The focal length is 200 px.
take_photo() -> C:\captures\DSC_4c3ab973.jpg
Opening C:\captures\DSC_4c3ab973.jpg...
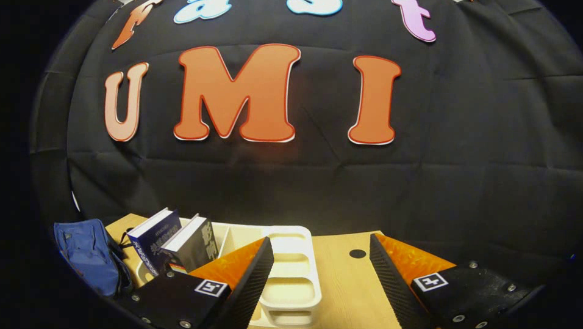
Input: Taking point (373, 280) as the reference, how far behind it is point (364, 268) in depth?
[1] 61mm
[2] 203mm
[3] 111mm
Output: 1
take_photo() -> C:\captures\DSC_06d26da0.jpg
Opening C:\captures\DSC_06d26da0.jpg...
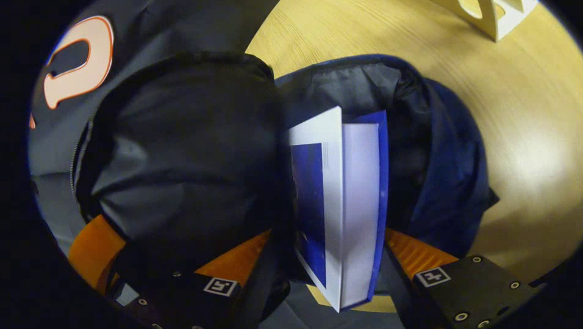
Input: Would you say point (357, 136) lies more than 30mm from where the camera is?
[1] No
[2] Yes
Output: 2
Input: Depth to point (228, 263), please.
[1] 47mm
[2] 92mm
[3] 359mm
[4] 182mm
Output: 2
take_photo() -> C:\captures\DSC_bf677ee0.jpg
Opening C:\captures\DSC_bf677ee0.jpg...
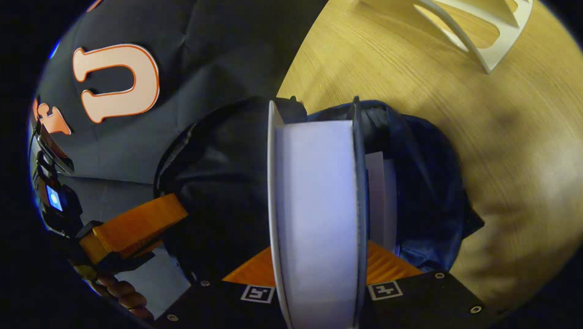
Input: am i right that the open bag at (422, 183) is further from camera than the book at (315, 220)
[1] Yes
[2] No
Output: 1
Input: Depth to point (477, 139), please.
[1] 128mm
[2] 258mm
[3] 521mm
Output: 1
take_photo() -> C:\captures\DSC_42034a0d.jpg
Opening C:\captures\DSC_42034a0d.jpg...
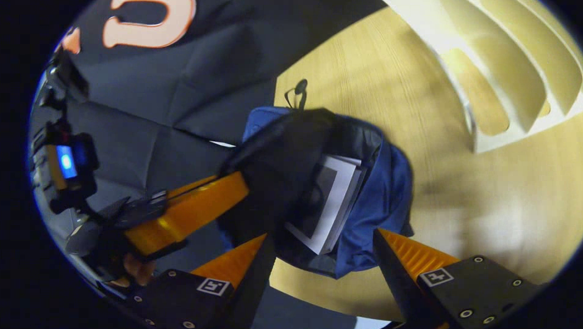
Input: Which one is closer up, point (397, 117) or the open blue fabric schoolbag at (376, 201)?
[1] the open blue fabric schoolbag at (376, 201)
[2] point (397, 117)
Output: 1
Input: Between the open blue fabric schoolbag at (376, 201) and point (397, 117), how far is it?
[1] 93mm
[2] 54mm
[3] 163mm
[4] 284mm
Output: 3
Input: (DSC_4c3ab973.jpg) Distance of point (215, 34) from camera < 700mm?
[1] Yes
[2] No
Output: 1
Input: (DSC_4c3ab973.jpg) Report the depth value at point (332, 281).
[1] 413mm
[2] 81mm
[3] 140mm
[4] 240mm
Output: 1
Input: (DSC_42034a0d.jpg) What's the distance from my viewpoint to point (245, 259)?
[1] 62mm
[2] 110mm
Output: 2
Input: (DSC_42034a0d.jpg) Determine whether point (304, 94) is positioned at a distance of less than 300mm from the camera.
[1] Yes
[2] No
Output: 2
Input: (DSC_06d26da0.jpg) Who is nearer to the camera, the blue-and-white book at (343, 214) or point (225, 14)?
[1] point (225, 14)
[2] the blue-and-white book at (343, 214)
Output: 2
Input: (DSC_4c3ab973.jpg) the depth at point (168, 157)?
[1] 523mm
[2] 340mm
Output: 1
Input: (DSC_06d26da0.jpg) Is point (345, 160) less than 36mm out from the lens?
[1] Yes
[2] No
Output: 2
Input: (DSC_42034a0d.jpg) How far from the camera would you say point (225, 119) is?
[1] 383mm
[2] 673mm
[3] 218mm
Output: 2
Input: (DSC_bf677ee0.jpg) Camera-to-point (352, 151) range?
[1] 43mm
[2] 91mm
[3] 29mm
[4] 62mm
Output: 2
